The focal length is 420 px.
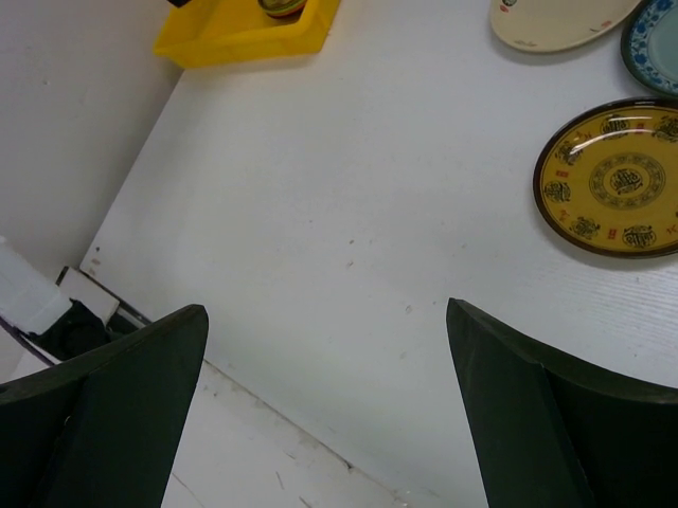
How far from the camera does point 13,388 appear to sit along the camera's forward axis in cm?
7.7

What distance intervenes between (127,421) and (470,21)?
0.56 m

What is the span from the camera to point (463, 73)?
482mm

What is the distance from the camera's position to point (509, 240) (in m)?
0.40

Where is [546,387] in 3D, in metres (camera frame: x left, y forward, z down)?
(-0.038, 0.078, 0.025)

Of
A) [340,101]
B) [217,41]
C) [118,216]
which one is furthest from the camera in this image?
[118,216]

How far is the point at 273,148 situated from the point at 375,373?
0.35 m

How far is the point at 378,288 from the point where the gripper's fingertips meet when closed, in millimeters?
301

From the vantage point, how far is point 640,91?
14.96 inches

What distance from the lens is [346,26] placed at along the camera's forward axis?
1.997 feet

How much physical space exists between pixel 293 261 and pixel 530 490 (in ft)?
1.45

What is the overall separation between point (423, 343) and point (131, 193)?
1.998 ft

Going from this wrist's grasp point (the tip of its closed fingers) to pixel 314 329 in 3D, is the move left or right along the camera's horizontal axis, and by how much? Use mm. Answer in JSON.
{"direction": "left", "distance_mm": 25}

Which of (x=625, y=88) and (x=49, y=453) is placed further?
(x=625, y=88)

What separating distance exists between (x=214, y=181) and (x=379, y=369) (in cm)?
39.7

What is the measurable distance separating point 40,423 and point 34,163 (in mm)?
795

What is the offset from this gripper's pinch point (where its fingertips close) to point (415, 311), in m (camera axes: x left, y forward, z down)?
(-0.080, 0.269, 0.035)

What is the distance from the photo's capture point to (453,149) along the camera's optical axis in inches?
17.96

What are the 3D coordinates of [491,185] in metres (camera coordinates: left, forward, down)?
(-0.151, 0.422, -0.072)

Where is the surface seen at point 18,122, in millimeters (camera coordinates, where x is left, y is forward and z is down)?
(514, 659, -215)

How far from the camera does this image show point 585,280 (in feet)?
1.16

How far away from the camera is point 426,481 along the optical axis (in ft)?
1.19

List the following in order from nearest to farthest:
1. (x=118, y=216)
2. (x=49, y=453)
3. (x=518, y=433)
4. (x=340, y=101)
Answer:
(x=49, y=453) → (x=518, y=433) → (x=340, y=101) → (x=118, y=216)

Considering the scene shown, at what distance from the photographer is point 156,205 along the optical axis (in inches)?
27.54

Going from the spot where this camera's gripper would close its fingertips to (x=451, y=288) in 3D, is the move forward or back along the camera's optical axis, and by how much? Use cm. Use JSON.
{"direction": "forward", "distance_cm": 25.9}

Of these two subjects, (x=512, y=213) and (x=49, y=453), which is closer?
(x=49, y=453)
